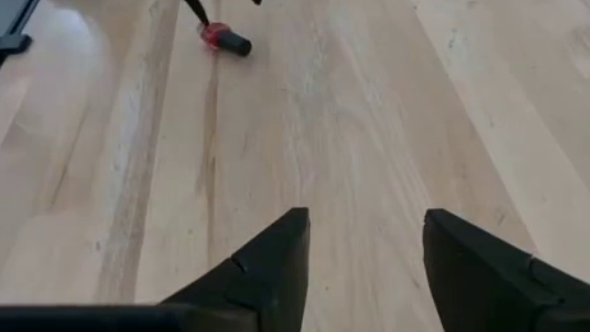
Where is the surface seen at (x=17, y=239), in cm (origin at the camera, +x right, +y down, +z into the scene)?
(-18.7, 4.9, 29.3)

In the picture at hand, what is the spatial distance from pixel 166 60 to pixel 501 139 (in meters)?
0.297

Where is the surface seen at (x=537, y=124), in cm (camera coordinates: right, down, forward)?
(16.6, -2.8, 27.0)

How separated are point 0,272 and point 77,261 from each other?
0.051 m

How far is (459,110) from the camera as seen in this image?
291mm

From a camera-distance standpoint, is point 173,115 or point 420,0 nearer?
point 173,115

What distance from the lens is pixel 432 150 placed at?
27.4cm

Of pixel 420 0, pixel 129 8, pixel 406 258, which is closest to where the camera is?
pixel 406 258

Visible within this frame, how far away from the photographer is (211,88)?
354 millimetres

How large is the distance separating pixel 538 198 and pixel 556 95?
93 millimetres

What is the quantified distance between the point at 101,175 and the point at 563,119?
33.2cm

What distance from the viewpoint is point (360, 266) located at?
0.773 ft

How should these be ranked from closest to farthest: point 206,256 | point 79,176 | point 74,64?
1. point 206,256
2. point 79,176
3. point 74,64

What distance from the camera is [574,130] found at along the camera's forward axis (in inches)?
10.31

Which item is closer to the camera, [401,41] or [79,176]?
[79,176]

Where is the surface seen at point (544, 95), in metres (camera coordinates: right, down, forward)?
(0.181, -0.051, 0.284)

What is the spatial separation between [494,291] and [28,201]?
1.095 ft

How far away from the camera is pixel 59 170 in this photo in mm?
327

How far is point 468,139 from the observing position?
0.274 metres

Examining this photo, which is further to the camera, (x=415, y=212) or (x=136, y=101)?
(x=136, y=101)

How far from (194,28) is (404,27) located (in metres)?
0.205

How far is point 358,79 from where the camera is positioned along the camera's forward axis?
328mm

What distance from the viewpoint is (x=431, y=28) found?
13.83 inches
